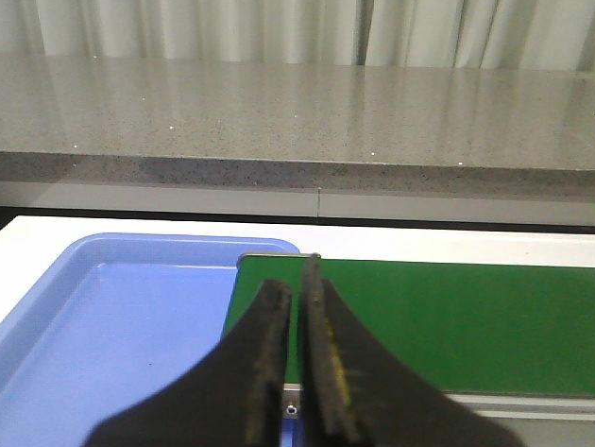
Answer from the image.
<question>Estimate how far from the lens the spot at 371,138 is.</question>
<answer>The estimated depth of the spot at 371,138 from the camera is 0.676 meters.</answer>
<question>How far away from the viewer does the spot at 9,202 sit?</question>
<answer>From where the picture was taken, the spot at 9,202 is about 0.641 meters away.</answer>
<question>Compute the depth of the spot at 539,31 in camera coordinates.</question>
<answer>The spot at 539,31 has a depth from the camera of 1.106 meters.</answer>
<question>what depth is the spot at 477,290 at</question>
<answer>Along the camera's viewing axis, the spot at 477,290 is 0.406 meters out.</answer>
<question>Distance of the spot at 207,47 from the lens?</question>
<answer>From where the picture was taken, the spot at 207,47 is about 1.151 meters away.</answer>
